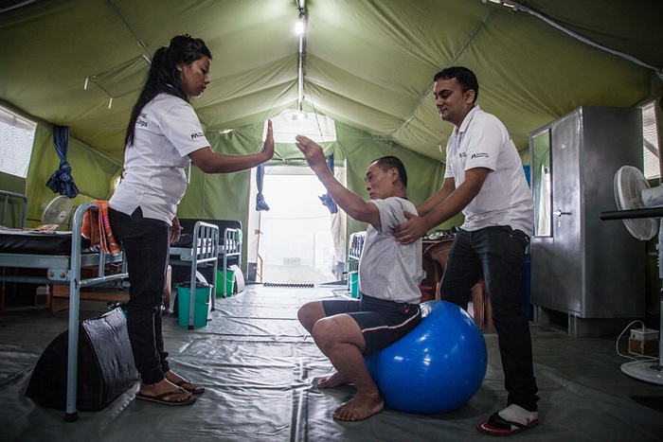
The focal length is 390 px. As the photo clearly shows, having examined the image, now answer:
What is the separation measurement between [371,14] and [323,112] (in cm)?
428

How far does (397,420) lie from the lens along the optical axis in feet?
5.43

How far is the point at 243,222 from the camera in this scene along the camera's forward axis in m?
7.79

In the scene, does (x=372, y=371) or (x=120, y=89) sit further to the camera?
(x=120, y=89)

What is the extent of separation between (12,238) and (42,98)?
10.8 feet

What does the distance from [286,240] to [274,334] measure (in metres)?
5.57

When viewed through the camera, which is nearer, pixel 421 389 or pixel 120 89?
pixel 421 389

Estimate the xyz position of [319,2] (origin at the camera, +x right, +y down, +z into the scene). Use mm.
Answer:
(-125, -2317, 4168)

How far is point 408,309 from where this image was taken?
174 cm

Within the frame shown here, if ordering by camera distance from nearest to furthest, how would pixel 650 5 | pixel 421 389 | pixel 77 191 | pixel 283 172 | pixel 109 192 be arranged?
pixel 421 389 < pixel 650 5 < pixel 77 191 < pixel 109 192 < pixel 283 172

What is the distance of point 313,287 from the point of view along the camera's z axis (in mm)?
7117

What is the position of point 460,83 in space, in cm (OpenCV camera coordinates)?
(61, -65, 186)

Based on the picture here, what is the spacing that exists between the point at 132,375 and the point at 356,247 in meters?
4.40

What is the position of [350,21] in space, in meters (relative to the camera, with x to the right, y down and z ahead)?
(0.20, -2.10, 4.13)

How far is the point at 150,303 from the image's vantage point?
1.71 metres

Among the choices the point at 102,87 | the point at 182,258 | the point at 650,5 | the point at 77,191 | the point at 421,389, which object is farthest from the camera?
the point at 77,191

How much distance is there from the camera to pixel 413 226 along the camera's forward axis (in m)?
1.63

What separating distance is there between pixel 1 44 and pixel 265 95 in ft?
12.8

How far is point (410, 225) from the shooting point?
1.63 meters

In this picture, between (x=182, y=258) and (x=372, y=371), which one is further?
(x=182, y=258)

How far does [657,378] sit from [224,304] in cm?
411

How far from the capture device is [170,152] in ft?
5.59

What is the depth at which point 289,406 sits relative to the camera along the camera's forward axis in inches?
71.3
